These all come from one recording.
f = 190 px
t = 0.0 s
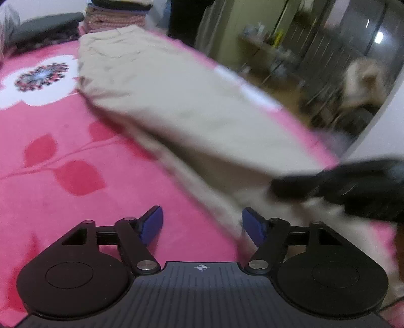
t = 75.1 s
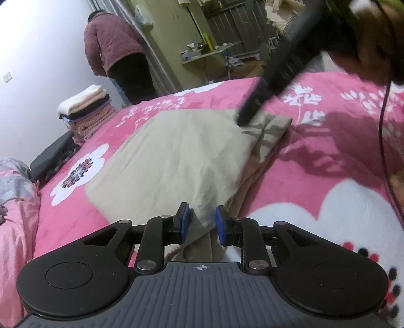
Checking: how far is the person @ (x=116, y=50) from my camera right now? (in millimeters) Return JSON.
{"value_mm": 1085}
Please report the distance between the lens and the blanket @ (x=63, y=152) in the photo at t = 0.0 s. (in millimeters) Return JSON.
{"value_mm": 158}
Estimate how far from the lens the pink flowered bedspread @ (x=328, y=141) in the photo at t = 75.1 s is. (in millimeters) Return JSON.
{"value_mm": 191}
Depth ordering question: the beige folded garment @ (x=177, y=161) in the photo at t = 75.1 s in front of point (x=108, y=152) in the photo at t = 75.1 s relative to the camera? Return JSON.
{"value": true}
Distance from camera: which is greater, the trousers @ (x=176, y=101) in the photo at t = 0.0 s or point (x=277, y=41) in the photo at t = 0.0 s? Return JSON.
{"value": "point (x=277, y=41) in the photo at t = 0.0 s"}
